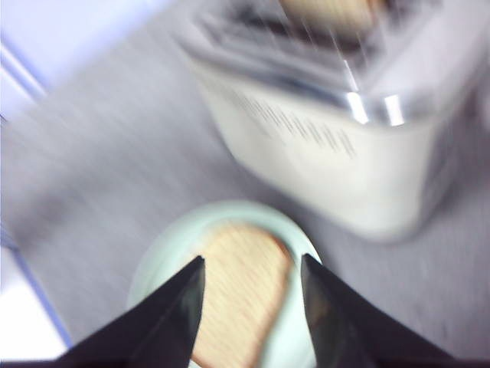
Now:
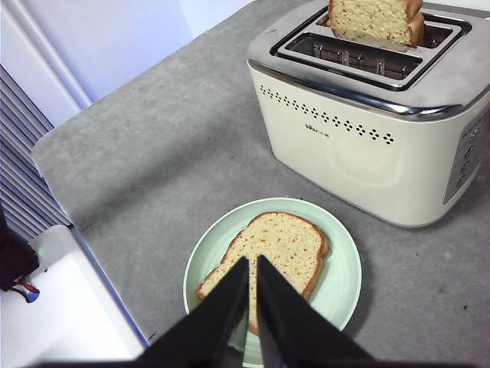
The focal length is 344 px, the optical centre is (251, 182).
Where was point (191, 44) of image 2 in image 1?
[143, 23]
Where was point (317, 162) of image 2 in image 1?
[276, 166]
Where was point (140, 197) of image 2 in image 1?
[83, 207]
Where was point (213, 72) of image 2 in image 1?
[167, 55]
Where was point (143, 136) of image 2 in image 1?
[88, 133]
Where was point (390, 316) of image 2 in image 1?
hidden
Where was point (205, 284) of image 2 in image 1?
hidden
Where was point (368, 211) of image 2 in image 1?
[336, 219]
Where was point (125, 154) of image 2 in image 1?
[67, 155]
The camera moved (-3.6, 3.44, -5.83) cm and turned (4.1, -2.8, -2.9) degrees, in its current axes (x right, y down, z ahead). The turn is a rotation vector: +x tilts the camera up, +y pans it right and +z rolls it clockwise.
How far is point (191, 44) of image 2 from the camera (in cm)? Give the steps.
In image 1: (143, 23)
Lens distortion: small
Without the rotation = (143, 23) rotated by (-4.1, 2.8, 2.9) degrees = (171, 49)
Disparity in x = 171 - 191 = -20 px
Pixels from centre = 171 - 251 = -80 px
Depth = (focal length * move right - pixels from centre * move ahead) / disparity = (344 * (-3.6) - (-80) * (-5.83)) / (-20) = (-1238.4 - 466.4) / (-20) = -1704.8 / (-20) = 85.2 cm
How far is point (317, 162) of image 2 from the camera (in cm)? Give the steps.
In image 1: (276, 166)
Lens distortion: small
Without the rotation = (276, 166) rotated by (-4.1, 2.8, 2.9) degrees = (293, 192)
Disparity in y = 192 - 162 = 30 px
Pixels from centre = 192 - 182 = 10 px
Depth = (focal length * move down - pixels from centre * move ahead) / disparity = (344 * 3.44 - 10 * (-5.83)) / 30 = (1183.36 - (-58.3)) / 30 = 1241.66 / 30 = 41.4 cm
